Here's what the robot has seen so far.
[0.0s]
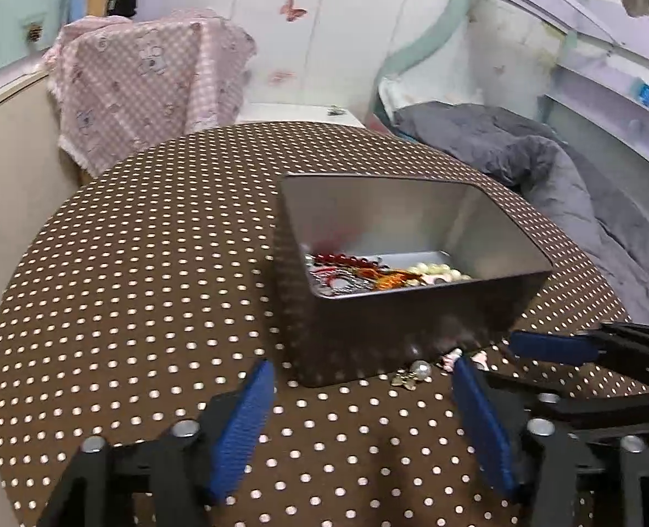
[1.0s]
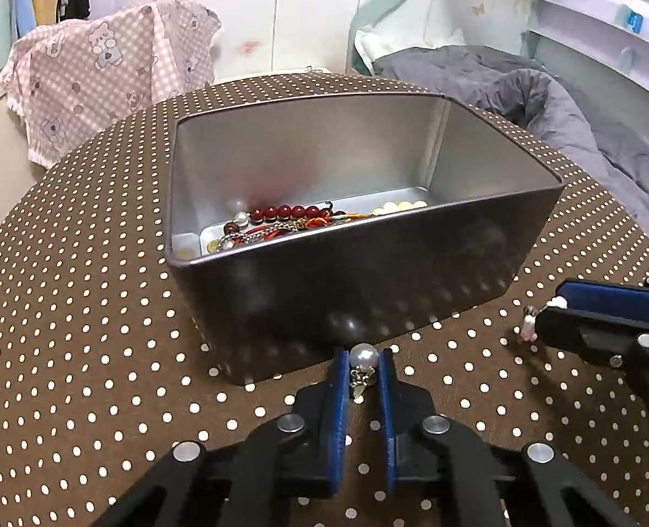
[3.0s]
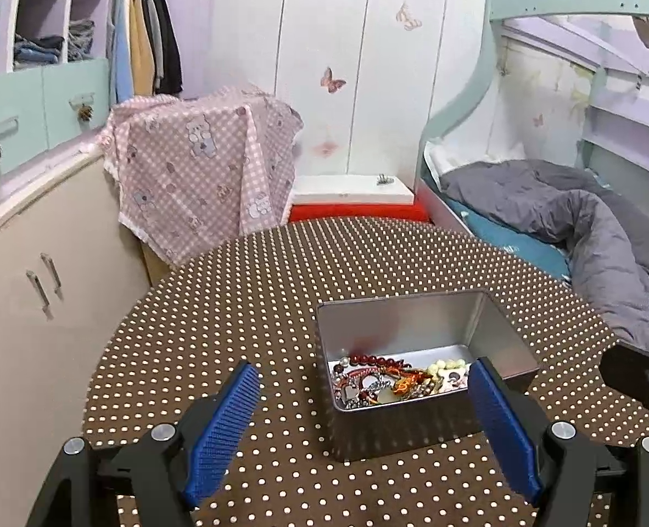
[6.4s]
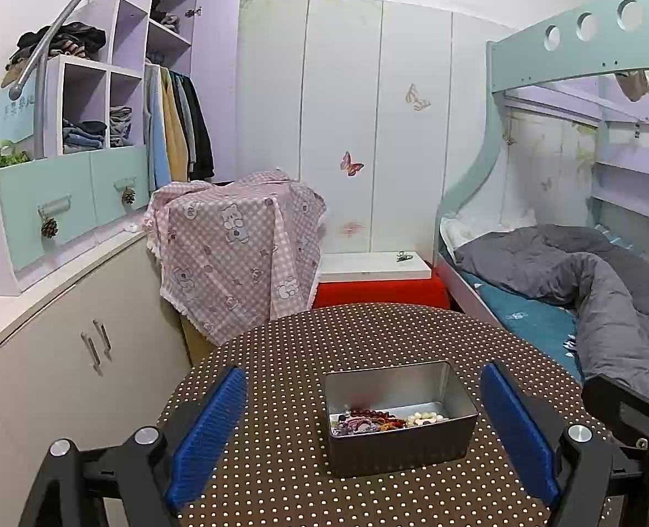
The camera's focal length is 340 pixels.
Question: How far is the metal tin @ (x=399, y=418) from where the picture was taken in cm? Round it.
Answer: 35

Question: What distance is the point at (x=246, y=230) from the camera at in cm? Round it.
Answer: 110

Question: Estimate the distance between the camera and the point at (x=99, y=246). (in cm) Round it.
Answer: 87

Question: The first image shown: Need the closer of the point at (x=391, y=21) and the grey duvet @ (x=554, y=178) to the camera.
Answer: grey duvet @ (x=554, y=178)

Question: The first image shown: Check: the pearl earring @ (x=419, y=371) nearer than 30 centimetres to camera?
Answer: yep

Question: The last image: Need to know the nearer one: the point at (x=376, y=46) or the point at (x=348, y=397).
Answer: point at (x=348, y=397)

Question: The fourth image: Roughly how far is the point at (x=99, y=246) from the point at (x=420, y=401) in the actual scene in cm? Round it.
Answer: 97

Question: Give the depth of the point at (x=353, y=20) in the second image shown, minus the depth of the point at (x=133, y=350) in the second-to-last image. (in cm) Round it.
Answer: 104

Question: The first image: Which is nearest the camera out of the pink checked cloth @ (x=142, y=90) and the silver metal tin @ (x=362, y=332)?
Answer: silver metal tin

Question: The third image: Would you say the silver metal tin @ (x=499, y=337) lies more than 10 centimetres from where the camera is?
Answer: yep

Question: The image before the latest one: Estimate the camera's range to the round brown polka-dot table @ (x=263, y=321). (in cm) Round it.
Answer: 32

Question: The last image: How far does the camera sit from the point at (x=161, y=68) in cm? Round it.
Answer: 109

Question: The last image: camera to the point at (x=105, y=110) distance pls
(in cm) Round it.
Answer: 85

